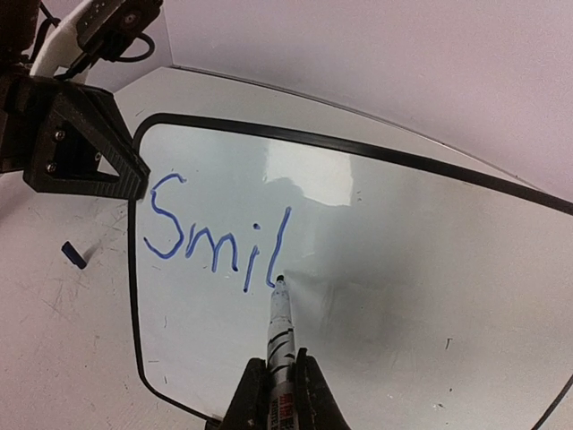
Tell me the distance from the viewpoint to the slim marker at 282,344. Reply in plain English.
The slim marker at 282,344 is at a depth of 10.1 cm.
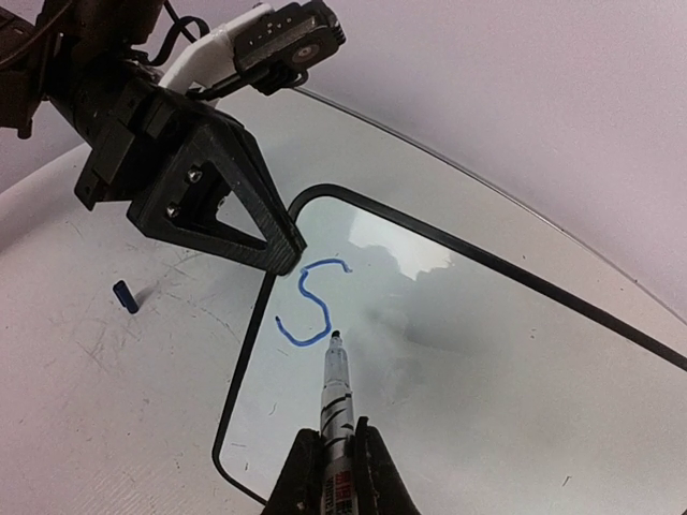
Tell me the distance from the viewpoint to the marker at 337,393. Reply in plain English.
The marker at 337,393 is at a depth of 10.7 cm.
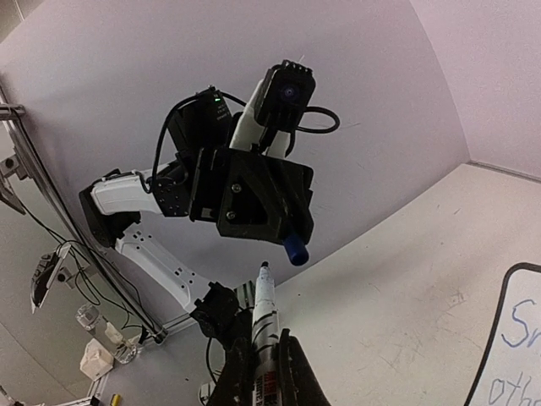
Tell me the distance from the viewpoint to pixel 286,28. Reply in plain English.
Pixel 286,28 is at a depth of 57.8 cm.
